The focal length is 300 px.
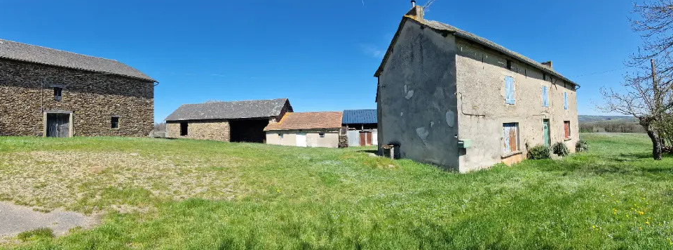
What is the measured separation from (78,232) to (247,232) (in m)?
2.87

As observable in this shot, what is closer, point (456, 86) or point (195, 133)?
point (456, 86)

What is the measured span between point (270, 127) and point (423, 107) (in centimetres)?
2262

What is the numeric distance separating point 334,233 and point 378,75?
12.8 metres

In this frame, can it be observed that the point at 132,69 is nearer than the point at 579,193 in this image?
No

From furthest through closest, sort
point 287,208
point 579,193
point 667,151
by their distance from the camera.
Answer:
1. point 667,151
2. point 579,193
3. point 287,208

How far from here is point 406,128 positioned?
1424cm

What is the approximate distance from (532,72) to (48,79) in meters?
30.9

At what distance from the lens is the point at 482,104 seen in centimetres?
1302

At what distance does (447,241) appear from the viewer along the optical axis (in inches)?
192

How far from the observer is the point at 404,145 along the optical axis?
14.3m

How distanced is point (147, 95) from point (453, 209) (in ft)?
90.8

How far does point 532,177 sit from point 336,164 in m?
6.75

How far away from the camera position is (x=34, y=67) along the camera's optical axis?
1854cm

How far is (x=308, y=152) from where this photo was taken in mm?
20848

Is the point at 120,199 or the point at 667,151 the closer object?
the point at 120,199

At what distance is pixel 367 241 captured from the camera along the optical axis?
4.78 metres

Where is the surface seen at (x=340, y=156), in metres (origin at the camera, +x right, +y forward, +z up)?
(0.07, 15.86, -1.61)

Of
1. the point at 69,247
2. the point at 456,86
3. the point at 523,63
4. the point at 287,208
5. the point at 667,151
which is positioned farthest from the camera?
the point at 667,151

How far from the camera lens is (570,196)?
7726 millimetres

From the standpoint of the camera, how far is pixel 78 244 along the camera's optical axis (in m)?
4.19

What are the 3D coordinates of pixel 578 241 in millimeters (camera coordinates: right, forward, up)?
(3445, 4880, -1673)

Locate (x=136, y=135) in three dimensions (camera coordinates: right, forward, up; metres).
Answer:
(-17.60, 24.54, -0.96)
